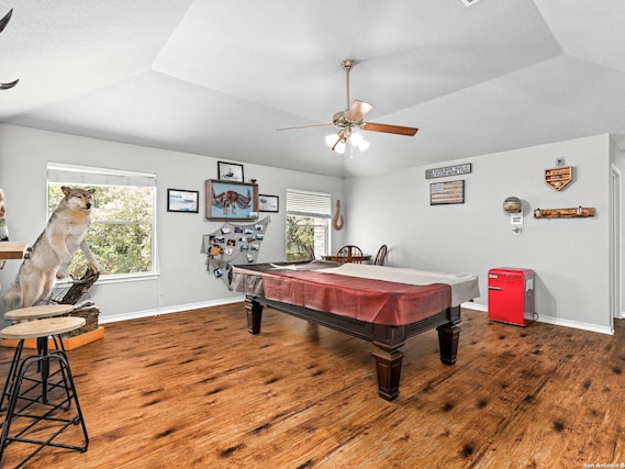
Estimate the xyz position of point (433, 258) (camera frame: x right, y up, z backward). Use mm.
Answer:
(2037, -407, -5391)

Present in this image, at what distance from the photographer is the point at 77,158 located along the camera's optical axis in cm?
414

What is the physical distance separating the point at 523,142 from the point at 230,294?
16.0 ft

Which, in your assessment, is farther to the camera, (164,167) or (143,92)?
(164,167)

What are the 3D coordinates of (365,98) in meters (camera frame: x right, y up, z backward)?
(0.65, 1.65, -3.94)

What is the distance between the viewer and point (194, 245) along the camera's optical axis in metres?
5.10

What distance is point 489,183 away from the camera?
184 inches

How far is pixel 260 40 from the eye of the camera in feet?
9.08

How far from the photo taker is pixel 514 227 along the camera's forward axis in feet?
14.5

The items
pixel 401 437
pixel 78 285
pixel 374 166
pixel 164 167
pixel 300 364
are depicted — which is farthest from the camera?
pixel 374 166

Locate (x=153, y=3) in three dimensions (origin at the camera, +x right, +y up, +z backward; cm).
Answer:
(-101, 147, -212)

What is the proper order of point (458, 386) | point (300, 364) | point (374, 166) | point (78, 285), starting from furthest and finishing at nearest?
point (374, 166) > point (78, 285) > point (300, 364) > point (458, 386)

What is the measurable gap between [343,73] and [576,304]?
3.91 m

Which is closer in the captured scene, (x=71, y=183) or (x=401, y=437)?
(x=401, y=437)

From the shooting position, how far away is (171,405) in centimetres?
226

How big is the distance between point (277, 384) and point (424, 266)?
3.77 m

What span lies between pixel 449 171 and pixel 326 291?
3.57 m

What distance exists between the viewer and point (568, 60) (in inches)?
117

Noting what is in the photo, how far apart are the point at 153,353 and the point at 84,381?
650 mm

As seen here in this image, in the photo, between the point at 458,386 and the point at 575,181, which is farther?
the point at 575,181

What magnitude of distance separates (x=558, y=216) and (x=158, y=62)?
4858mm

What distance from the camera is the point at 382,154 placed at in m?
5.58

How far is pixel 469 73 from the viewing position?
3.26 m
